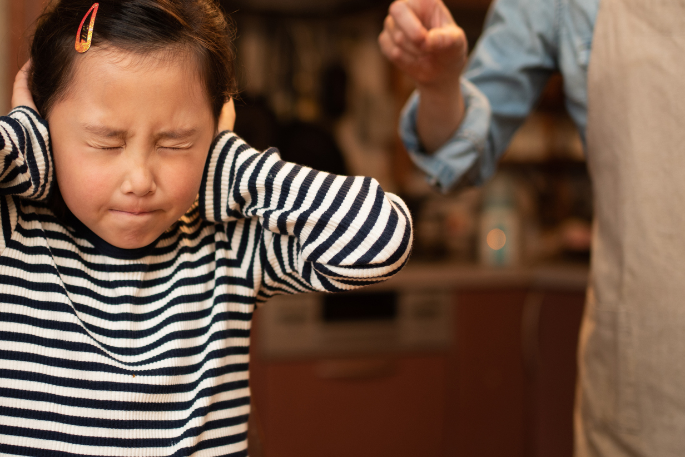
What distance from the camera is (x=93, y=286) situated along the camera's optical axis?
871mm

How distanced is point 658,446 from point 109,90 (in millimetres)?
705

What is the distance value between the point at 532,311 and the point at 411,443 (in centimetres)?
52

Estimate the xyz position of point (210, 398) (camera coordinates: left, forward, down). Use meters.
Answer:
(0.12, 0.87, 0.15)

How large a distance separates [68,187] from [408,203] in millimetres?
2416

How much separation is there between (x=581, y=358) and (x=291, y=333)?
1.44 meters

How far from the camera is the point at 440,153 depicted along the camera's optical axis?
1150 millimetres

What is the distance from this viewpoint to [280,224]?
89 cm

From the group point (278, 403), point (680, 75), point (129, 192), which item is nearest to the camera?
point (129, 192)

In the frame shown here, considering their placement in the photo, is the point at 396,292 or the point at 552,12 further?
the point at 396,292

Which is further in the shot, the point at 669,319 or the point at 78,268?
the point at 669,319

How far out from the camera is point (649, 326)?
1098 mm

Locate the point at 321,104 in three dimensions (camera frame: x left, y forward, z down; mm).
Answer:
(67, 3155, -399)

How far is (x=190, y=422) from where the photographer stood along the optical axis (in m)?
0.86

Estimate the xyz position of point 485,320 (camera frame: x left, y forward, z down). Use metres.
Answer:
(-0.41, 2.83, 0.27)

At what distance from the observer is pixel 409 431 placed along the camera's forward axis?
8.94 feet

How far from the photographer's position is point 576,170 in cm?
344

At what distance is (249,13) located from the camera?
306cm

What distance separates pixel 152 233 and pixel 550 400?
6.99ft

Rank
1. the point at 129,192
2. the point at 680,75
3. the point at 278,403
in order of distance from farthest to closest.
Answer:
1. the point at 278,403
2. the point at 680,75
3. the point at 129,192

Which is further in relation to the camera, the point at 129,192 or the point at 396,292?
the point at 396,292

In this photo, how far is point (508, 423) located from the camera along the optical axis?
2862 mm

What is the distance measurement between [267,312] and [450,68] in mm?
1549
